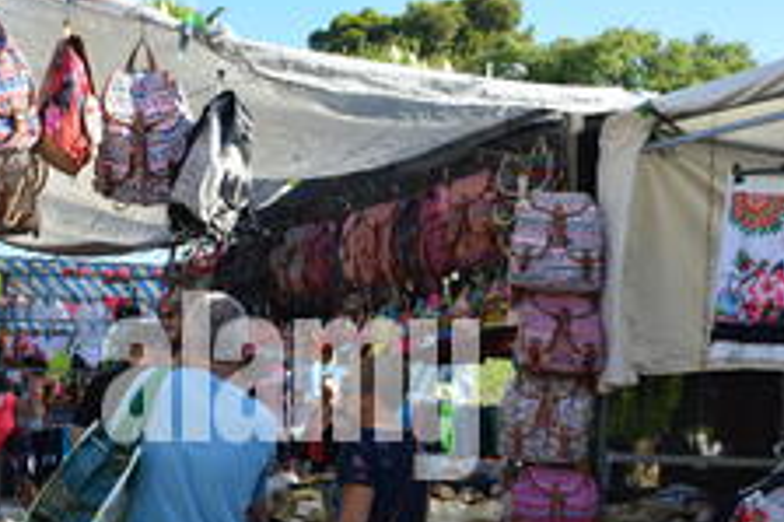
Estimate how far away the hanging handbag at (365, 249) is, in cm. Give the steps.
Opposite edges: (370, 205), (366, 287)
True span ≈ 37.0 cm
Span in the image = √((370 - 366)² + (287 - 205)²) = 82 px
Focal length ≈ 1240 px
Depth = focal length × true span / span in the image = 1240 × 37.0 / 82 = 559.5 cm
